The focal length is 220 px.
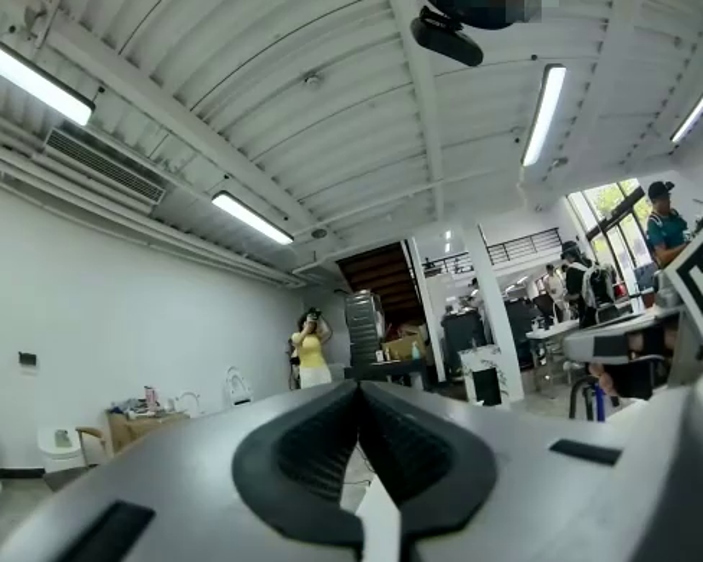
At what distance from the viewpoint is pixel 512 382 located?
2.274 m

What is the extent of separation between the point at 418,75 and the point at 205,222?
296.3cm

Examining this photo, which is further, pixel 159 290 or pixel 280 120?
pixel 159 290

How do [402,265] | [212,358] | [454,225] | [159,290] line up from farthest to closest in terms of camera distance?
[402,265]
[454,225]
[212,358]
[159,290]

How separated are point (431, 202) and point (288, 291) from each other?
3454 millimetres

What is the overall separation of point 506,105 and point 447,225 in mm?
1906

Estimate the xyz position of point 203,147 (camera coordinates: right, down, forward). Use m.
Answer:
(-1.205, -1.070, 1.383)

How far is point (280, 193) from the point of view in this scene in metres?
2.278

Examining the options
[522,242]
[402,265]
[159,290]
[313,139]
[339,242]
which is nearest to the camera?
[313,139]

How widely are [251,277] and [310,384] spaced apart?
2288 mm

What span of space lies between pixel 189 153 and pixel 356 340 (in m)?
3.364

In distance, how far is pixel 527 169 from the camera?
2.364m

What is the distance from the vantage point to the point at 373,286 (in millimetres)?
4514

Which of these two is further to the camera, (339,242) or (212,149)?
(339,242)

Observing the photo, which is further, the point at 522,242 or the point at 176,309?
the point at 522,242

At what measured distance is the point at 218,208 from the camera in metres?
2.396

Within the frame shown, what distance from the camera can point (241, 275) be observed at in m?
3.578

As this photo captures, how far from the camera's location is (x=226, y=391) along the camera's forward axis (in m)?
2.681

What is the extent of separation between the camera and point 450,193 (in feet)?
9.409

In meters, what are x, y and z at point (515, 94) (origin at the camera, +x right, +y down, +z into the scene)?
(1.534, -1.738, 1.321)

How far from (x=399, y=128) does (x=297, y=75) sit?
1039mm

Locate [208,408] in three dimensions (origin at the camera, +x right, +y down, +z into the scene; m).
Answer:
(-1.892, 1.705, 2.352)

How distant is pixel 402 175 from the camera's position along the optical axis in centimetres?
240.5
